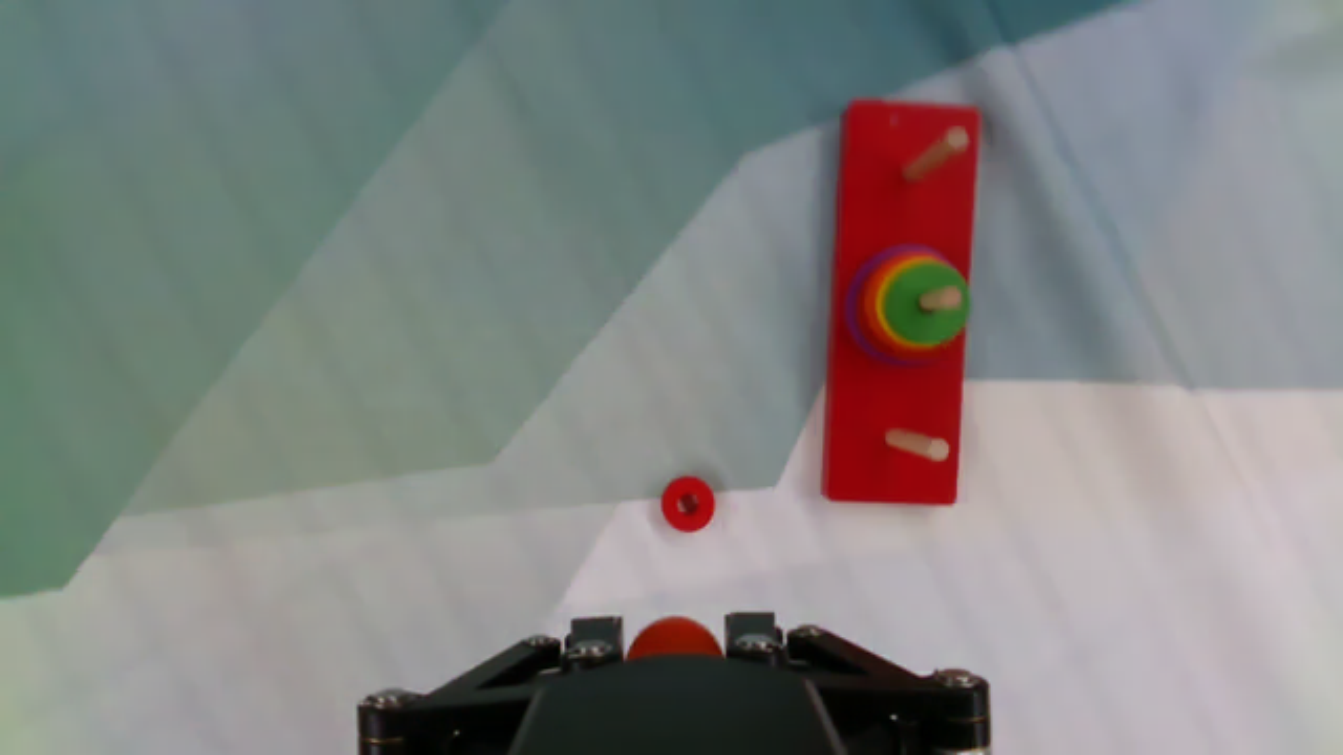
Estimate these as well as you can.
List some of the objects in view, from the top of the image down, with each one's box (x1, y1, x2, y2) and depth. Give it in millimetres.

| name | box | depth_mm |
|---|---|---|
| red peg board | [823, 101, 980, 505] | 423 |
| green ring | [879, 262, 969, 346] | 391 |
| red ring | [661, 476, 716, 533] | 425 |

